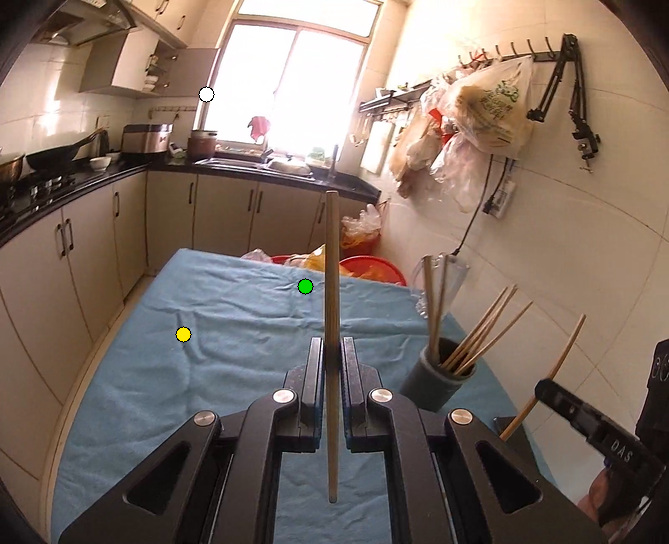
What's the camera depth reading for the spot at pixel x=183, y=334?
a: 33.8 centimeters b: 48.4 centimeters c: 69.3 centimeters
a
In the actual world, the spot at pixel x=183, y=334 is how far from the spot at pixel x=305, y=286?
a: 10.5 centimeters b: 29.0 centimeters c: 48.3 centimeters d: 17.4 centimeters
b
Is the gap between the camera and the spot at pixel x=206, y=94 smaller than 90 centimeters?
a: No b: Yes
a
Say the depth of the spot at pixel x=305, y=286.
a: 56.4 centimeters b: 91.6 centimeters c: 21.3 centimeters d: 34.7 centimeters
a
